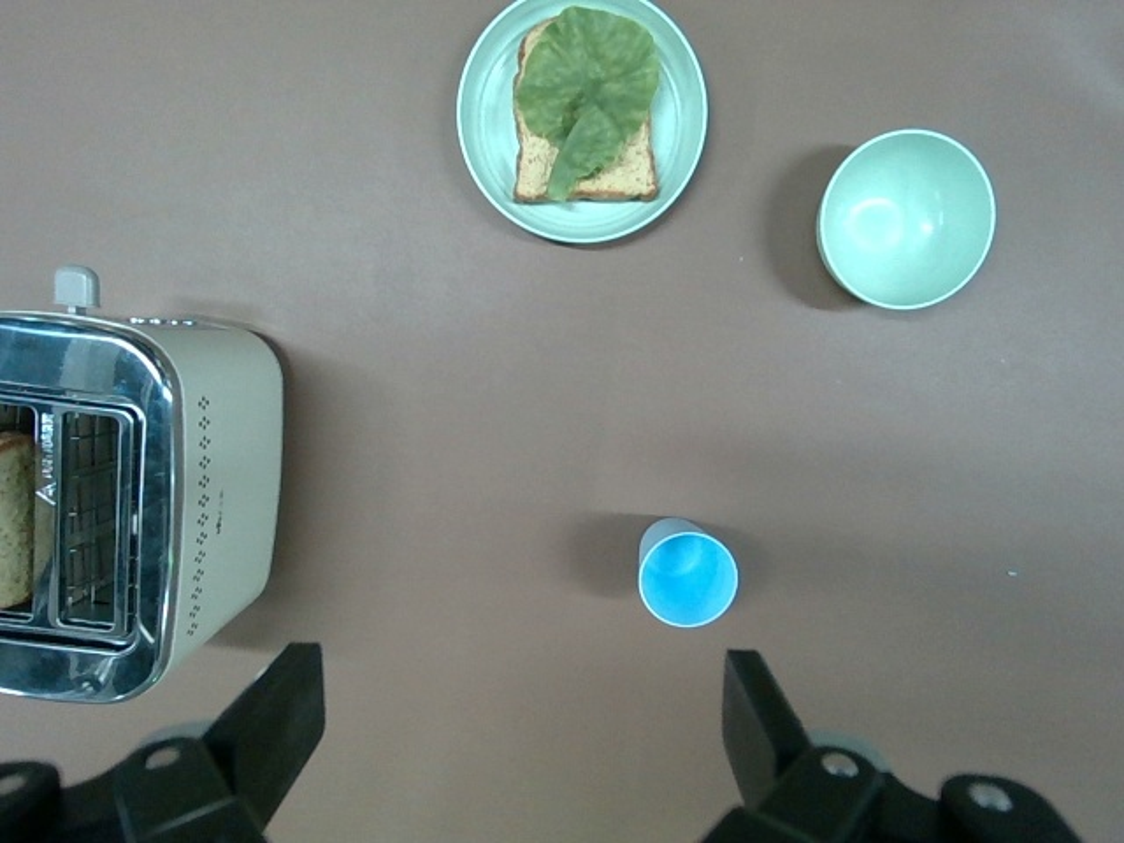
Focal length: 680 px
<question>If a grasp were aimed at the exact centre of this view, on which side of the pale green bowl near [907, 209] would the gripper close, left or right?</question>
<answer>Left</answer>
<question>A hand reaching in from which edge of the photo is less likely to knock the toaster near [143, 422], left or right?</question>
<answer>Right</answer>
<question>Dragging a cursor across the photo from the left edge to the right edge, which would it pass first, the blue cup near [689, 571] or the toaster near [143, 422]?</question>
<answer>The toaster</answer>
